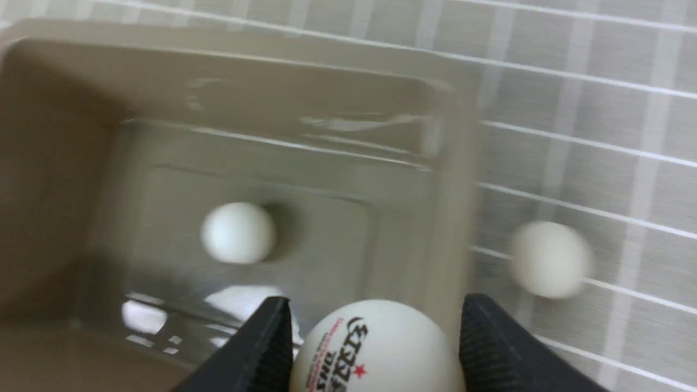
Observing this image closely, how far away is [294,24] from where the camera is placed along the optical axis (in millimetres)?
364

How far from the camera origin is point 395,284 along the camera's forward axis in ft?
0.997

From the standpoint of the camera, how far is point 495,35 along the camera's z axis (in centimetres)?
32.1

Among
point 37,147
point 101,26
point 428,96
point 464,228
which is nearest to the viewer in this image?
point 464,228

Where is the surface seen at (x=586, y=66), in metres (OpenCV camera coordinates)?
(0.145, -0.079, 0.302)

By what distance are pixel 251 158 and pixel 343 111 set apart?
0.085 meters

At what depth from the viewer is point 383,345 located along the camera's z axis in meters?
0.096

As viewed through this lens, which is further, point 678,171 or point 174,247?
point 174,247

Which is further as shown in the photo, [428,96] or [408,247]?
[408,247]

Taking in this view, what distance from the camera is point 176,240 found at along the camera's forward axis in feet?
1.155

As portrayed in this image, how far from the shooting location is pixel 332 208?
32.5cm

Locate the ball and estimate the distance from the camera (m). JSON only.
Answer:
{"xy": [376, 349], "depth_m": 0.096}

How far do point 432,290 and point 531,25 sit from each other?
199mm

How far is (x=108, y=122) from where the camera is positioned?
365 mm

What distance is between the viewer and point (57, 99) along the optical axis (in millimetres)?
328

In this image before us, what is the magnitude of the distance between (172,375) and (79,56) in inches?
7.88

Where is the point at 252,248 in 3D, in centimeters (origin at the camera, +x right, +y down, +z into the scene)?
(-5.8, 3.1, 29.8)

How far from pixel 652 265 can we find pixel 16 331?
0.388 meters
